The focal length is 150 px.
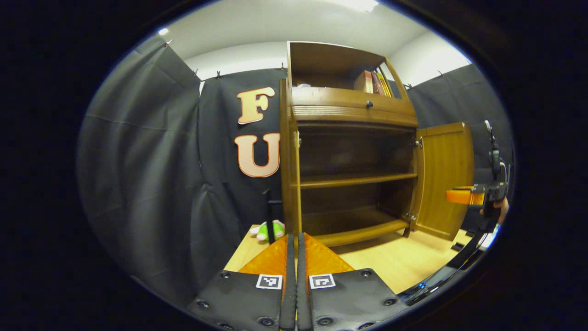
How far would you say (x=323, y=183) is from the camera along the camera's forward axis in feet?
1.549

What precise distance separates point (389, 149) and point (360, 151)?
0.579 ft

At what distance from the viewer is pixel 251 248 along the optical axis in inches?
24.00

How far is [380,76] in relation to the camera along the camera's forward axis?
58.3cm

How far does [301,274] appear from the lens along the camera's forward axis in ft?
0.221

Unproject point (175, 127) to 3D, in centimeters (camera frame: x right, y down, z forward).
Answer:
(-67.2, -26.6, 61.6)

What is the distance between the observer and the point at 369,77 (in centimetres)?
59.2

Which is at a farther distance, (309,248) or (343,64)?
(343,64)

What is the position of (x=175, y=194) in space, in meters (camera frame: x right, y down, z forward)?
(-0.624, 0.160, 0.590)

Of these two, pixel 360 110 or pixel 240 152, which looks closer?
pixel 360 110

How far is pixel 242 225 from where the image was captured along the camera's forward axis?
95.6cm

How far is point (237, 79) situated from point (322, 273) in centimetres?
123.3

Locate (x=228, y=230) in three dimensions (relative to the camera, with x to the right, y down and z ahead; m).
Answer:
(-0.449, 0.498, 0.883)

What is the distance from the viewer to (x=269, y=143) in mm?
903

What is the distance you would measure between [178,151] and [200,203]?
382 millimetres

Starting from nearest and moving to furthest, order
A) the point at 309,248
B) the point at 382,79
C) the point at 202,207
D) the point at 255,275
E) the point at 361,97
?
1. the point at 255,275
2. the point at 309,248
3. the point at 361,97
4. the point at 382,79
5. the point at 202,207

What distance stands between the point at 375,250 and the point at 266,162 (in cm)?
81.7

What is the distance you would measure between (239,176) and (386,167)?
3.006ft

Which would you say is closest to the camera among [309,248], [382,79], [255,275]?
[255,275]

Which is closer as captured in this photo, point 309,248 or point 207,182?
point 309,248

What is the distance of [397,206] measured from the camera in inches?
24.63

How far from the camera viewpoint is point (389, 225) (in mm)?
544

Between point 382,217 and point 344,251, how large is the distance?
33.1cm
